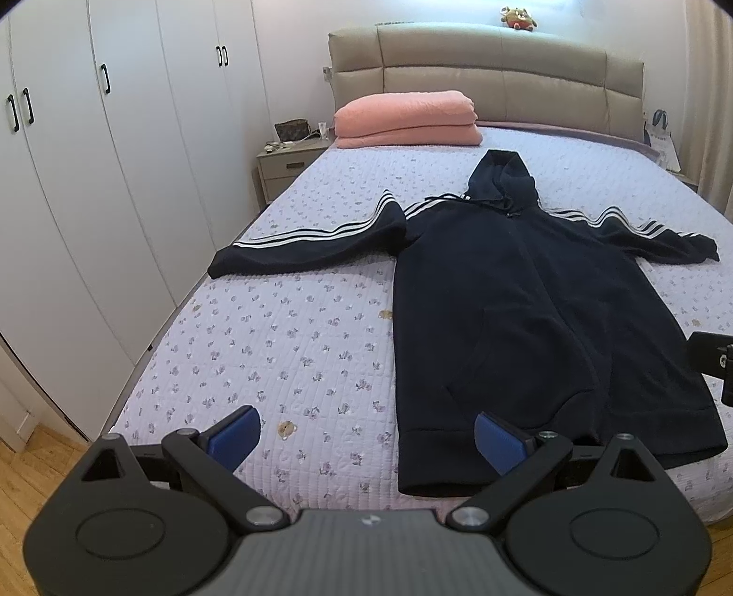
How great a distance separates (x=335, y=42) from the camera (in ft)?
5.40

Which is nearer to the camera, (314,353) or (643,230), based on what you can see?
(314,353)

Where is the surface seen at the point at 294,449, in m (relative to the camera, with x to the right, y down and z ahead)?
(-0.081, 0.169, 0.364)

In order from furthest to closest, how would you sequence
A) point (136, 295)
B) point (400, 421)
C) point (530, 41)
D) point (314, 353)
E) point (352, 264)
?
point (530, 41) → point (136, 295) → point (352, 264) → point (314, 353) → point (400, 421)

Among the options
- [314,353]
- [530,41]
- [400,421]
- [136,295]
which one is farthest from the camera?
[530,41]

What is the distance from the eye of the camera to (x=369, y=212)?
0.83m

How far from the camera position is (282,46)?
185.4 cm

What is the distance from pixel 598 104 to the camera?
4.984 feet

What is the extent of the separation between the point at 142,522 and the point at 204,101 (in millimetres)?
1932

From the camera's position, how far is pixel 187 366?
48.0 cm

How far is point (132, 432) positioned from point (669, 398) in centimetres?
74.8

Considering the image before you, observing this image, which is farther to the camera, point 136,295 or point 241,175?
point 241,175

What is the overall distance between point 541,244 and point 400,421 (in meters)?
0.49

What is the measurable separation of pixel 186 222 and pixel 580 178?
5.391 ft

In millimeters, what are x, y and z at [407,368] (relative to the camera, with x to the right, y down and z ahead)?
(50, 86, 426)

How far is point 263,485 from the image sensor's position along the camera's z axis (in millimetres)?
339

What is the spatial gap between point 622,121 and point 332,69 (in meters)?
1.78

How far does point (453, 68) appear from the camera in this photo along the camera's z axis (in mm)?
1635

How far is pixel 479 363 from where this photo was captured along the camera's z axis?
419 millimetres

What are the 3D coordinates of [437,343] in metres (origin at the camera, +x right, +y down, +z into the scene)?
(0.094, 0.059, 0.454)

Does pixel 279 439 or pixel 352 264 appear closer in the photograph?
pixel 279 439

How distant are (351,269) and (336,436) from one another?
333 millimetres

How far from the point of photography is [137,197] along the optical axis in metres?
1.14
